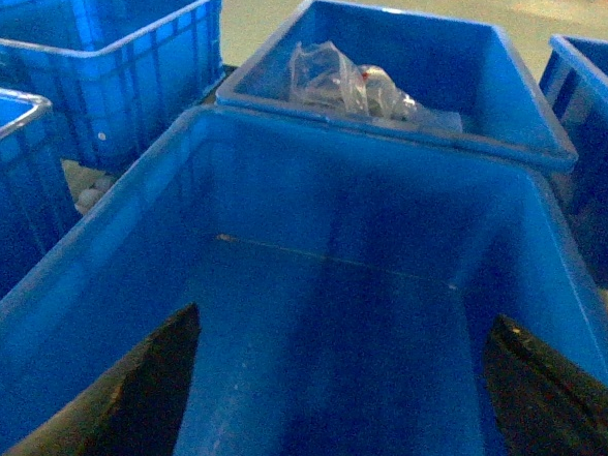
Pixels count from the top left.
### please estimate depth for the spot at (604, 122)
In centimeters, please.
Its depth is about 51.9 centimeters.

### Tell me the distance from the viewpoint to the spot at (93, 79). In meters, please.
The spot at (93, 79) sits about 0.493 meters away.

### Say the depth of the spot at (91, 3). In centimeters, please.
83.9 centimeters from the camera.

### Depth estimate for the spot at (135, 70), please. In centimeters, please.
It's 55.7 centimeters away.

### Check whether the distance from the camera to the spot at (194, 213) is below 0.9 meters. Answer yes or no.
Yes

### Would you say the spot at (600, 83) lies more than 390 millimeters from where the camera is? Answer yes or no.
Yes

